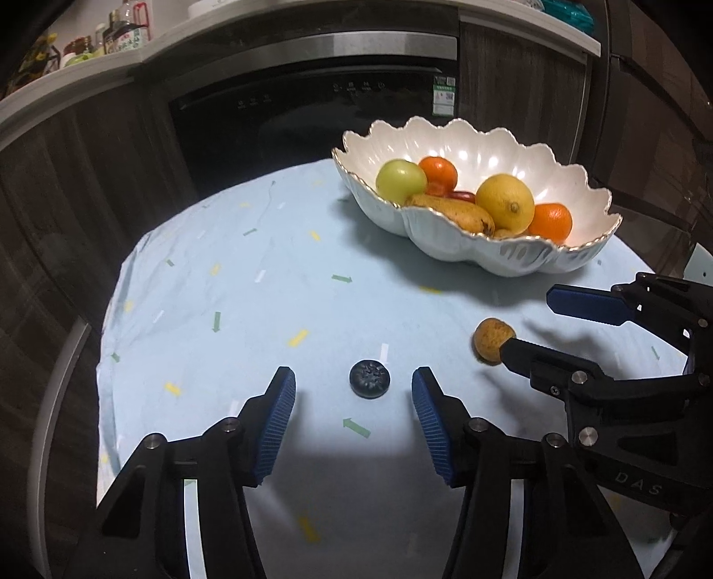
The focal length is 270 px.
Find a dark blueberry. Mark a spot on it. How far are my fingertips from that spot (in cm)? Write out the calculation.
Where the fingertips would meet: at (352, 374), depth ≈ 13.1 cm
Dark blueberry: at (369, 379), depth ≈ 13.9 cm
Forward = object depth - fingertip depth = 13.9 - 13.1 = 0.8 cm
Right of the fingertips ≈ 0.9 cm
Down from the fingertips ≈ 0.5 cm
Total distance = √(forward² + right² + down²) = √(0.8² + 0.9² + 0.5²) = 1.3 cm
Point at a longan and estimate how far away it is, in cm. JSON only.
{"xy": [490, 341], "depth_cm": 14.1}
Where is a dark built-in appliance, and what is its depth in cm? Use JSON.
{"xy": [312, 116], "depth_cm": 43.0}
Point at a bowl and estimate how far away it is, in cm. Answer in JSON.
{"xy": [575, 187], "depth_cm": 21.1}
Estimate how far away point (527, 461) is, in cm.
6.0
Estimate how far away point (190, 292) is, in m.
0.20
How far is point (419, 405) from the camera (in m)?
0.11
